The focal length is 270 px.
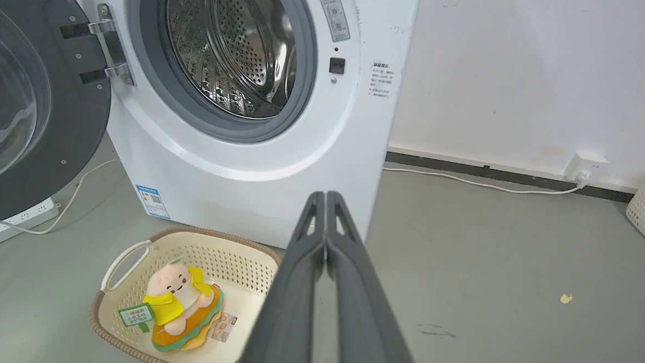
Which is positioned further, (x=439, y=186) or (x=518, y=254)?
(x=439, y=186)

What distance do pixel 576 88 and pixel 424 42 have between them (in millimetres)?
453

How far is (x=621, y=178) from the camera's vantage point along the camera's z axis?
34.18 inches

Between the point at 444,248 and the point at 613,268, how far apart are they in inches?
17.87

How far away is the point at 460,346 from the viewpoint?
54.4 centimetres

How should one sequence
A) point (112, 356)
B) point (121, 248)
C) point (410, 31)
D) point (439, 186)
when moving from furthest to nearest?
point (439, 186)
point (121, 248)
point (112, 356)
point (410, 31)

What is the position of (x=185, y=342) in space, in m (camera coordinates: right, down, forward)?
(-0.251, 0.295, 0.483)

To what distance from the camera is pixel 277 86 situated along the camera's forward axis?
2.764 ft

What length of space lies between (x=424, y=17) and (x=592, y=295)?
83.4cm

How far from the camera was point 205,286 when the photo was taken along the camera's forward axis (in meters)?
0.514

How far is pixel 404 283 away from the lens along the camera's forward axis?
654mm

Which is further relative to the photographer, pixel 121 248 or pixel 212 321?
pixel 121 248

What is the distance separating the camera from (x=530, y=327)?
577 millimetres

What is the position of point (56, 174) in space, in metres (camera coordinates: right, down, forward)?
(-0.485, -0.012, 0.472)

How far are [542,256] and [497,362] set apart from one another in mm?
355

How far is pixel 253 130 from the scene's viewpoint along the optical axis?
50.8 cm

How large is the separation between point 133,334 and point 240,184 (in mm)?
330

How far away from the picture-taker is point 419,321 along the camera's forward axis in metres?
0.584

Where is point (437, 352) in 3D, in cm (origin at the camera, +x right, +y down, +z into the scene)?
(23.0, 34.3, 53.5)

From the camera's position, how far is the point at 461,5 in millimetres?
716

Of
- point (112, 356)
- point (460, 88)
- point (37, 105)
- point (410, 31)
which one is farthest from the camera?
point (460, 88)

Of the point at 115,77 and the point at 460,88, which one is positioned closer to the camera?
the point at 115,77

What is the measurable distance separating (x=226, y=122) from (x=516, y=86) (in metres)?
0.823
